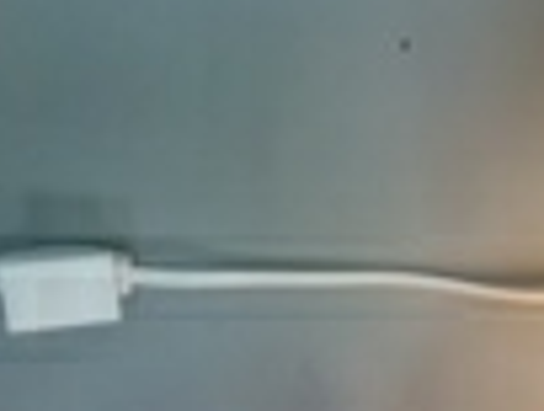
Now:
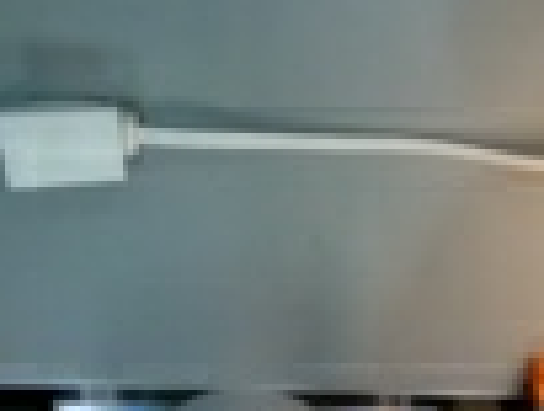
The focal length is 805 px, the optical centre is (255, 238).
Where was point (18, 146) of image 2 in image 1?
[18, 291]
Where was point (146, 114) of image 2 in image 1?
[140, 254]
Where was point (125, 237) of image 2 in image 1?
[121, 370]
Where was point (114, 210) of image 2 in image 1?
[110, 345]
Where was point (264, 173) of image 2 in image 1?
[252, 306]
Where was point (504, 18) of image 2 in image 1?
[471, 162]
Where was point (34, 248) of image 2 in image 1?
[33, 382]
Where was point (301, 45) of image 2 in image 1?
[283, 189]
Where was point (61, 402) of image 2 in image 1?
out of view
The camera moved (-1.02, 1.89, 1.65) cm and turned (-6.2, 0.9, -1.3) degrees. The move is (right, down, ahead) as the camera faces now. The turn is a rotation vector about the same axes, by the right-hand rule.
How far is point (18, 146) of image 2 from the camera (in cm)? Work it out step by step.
In image 1: (18, 291)
Lens distortion: small
Without the rotation = (18, 291) rotated by (6.2, -0.9, 1.3) degrees = (4, 198)
Disparity in y = 198 − 146 = 52 px
Pixels from centre = 198 − 238 = -40 px
Depth = (focal length × move down − pixels from centre × move ahead) / disparity = (805 × 1.89 − (-40) × 1.65) / 52 = (1521.45 − (-66)) / 52 = 1587.45 / 52 = 30.5 cm
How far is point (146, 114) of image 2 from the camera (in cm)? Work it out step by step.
In image 1: (140, 254)
Lens distortion: small
Without the rotation = (140, 254) rotated by (6.2, -0.9, 1.3) degrees = (127, 164)
Disparity in y = 164 − 114 = 50 px
Pixels from centre = 164 − 238 = -74 px
Depth = (focal length × move down − pixels from centre × move ahead) / disparity = (805 × 1.89 − (-74) × 1.65) / 50 = (1521.45 − (-122.1)) / 50 = 1643.55 / 50 = 32.9 cm
